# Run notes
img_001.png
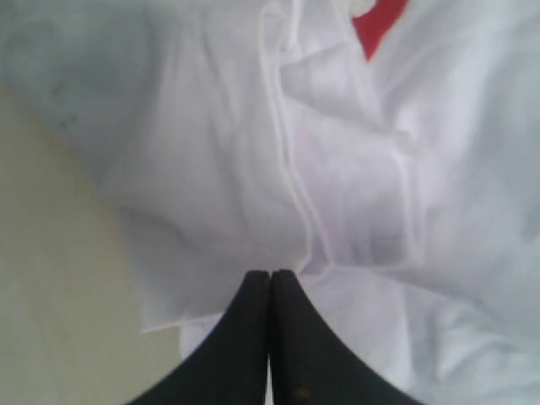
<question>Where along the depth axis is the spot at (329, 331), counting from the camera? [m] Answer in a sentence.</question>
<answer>Judging by eye, the spot at (329, 331) is 0.085 metres from the camera.</answer>
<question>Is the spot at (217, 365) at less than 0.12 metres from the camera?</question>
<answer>Yes.</answer>
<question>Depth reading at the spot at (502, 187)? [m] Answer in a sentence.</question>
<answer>Along the camera's viewing axis, the spot at (502, 187) is 0.135 metres out.</answer>
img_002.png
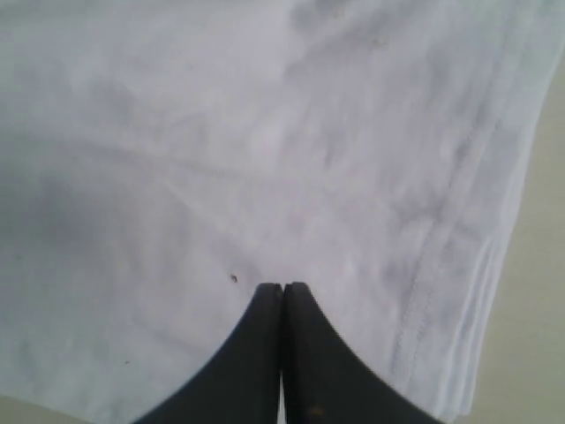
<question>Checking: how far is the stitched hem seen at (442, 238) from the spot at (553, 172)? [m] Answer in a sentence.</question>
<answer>The stitched hem seen at (442, 238) and the spot at (553, 172) sit about 0.047 metres from each other.</answer>
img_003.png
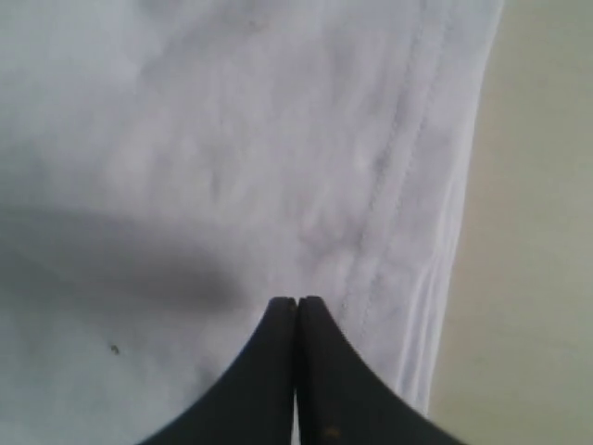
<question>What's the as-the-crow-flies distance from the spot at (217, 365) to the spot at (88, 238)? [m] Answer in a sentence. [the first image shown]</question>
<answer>Taking depth into account, the spot at (217, 365) and the spot at (88, 238) are 0.173 metres apart.</answer>
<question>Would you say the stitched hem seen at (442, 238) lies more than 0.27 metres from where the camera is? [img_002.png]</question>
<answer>No.</answer>
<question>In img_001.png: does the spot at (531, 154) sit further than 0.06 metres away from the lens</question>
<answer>Yes.</answer>
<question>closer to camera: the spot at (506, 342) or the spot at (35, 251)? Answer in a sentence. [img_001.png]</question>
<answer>Looking at the spot at (506, 342) and the spot at (35, 251), what sits nearer the lens is the spot at (506, 342).</answer>
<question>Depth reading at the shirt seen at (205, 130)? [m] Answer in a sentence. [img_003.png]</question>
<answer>The shirt seen at (205, 130) has a depth from the camera of 0.135 metres.</answer>
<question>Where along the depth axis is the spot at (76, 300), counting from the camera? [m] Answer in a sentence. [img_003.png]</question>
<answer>The depth of the spot at (76, 300) is 0.147 metres.</answer>
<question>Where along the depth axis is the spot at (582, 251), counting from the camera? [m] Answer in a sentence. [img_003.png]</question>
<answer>The camera is separated from the spot at (582, 251) by 0.140 metres.</answer>
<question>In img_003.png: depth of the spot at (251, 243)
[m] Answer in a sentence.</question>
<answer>The depth of the spot at (251, 243) is 0.144 metres.</answer>
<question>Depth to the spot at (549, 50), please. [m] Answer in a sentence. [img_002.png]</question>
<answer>The spot at (549, 50) lies at roughly 0.160 metres from the camera.</answer>
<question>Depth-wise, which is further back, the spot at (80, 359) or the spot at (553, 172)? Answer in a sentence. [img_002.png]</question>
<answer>Of the spot at (80, 359) and the spot at (553, 172), the camera is farther from the spot at (80, 359).</answer>
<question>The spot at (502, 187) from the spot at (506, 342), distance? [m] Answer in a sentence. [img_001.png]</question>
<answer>A string stretched from the spot at (502, 187) to the spot at (506, 342) would measure 0.047 metres.</answer>
